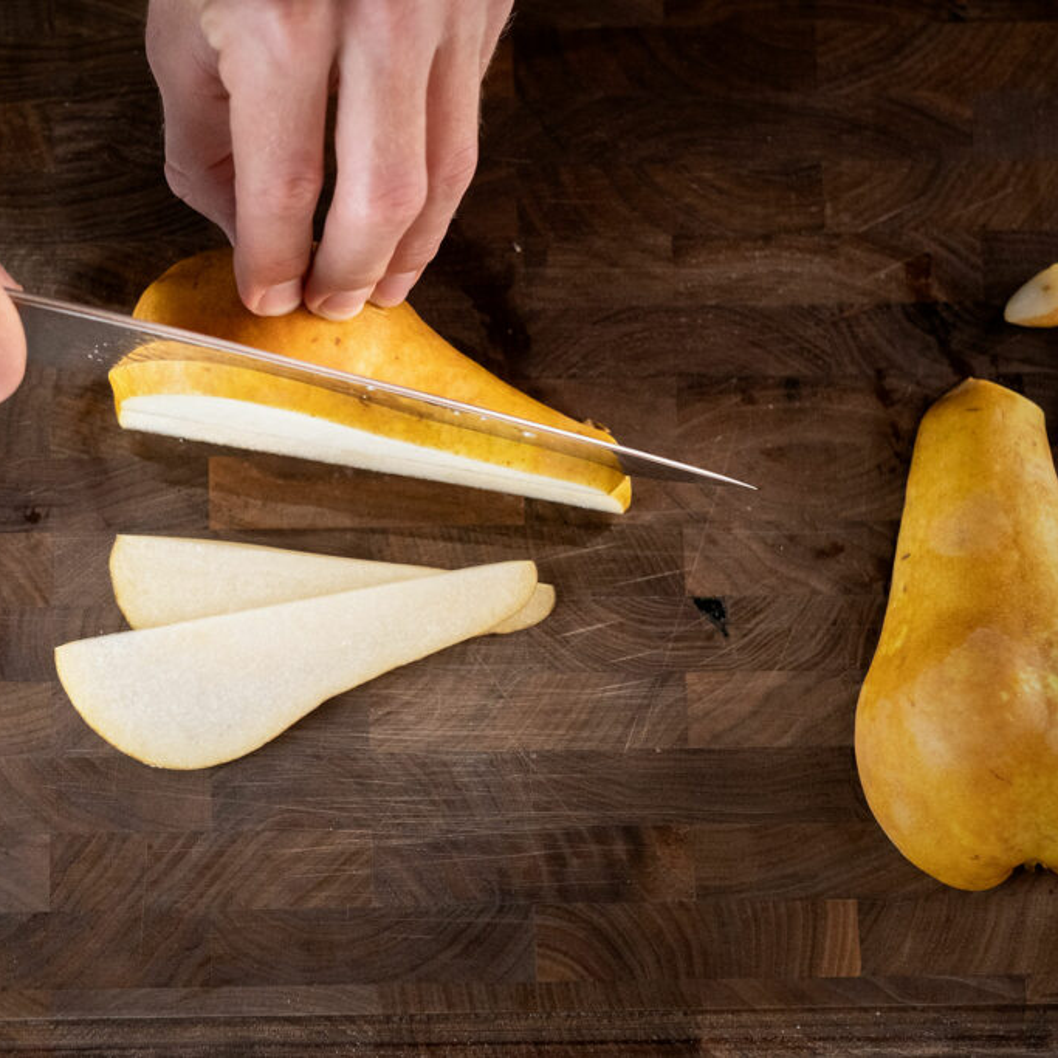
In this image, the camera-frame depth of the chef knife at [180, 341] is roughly 0.280m.
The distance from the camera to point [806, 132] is 0.326m.
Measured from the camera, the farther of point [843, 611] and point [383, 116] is point [843, 611].
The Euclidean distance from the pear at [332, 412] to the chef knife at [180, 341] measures 0.039m.
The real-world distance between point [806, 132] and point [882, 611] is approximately 0.115m.
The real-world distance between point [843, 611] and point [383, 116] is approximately 0.172m.
